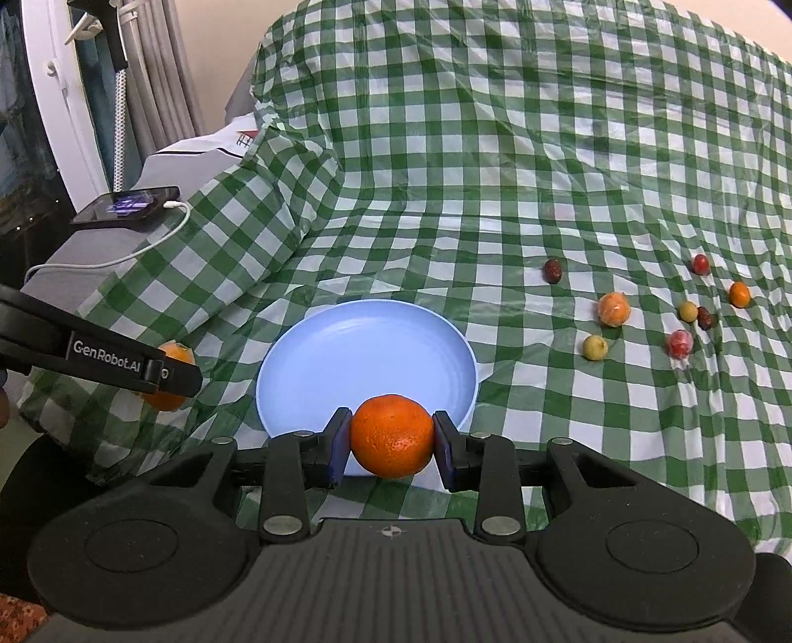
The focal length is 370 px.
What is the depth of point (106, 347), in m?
0.110
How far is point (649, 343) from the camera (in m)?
0.346
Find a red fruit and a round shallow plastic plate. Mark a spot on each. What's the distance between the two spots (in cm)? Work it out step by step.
Red fruit: at (699, 262), depth ≈ 40.4 cm
Round shallow plastic plate: at (356, 351), depth ≈ 37.1 cm
Difference in the image plane ≈ 50.7 cm
Depth difference = 40.4 - 37.1 = 3.3 cm
Straight-line distance = √(difference in the image plane² + depth difference²) = √(50.7² + 3.3²) = 50.8 cm
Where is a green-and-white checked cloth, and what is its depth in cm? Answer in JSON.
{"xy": [433, 148], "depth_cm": 57.4}
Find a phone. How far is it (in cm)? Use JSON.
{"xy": [133, 208], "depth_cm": 33.3}
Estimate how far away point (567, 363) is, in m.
0.342
